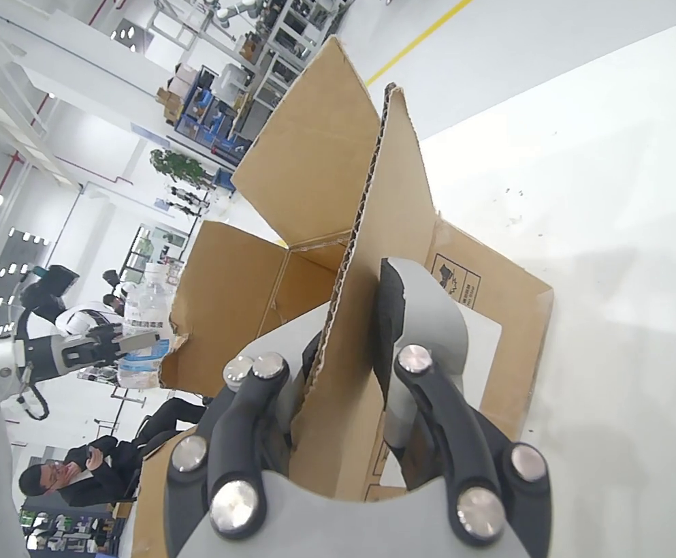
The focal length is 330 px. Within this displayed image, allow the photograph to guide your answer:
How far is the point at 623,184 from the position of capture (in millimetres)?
265

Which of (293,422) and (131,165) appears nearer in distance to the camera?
(293,422)

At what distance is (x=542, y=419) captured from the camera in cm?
26.0

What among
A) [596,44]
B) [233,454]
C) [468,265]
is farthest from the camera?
[596,44]

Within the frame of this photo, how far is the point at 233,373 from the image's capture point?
3.44 inches

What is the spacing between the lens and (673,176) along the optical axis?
0.231 metres

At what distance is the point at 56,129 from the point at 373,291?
8016mm

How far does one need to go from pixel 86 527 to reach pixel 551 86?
634.6cm

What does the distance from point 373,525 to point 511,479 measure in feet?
0.098

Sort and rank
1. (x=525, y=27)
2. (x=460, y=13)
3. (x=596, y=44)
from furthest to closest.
(x=460, y=13) > (x=525, y=27) > (x=596, y=44)

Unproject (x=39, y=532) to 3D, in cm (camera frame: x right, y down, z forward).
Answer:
(-359.4, 302.2, 373.4)

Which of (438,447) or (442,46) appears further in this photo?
(442,46)

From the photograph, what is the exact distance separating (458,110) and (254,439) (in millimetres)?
1876

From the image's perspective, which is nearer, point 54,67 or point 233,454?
point 233,454

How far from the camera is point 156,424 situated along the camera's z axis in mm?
2226

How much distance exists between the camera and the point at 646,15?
0.889 metres

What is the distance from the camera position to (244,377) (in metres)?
0.085

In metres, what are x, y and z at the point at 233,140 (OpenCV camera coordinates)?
(-1.718, -2.232, 5.426)

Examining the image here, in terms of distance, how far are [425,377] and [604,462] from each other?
0.248 metres

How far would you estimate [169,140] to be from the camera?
5391mm

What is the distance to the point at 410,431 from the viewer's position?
0.268 feet

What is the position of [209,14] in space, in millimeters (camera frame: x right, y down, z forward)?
(-1783, -3624, 4492)

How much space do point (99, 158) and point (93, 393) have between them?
424.3cm
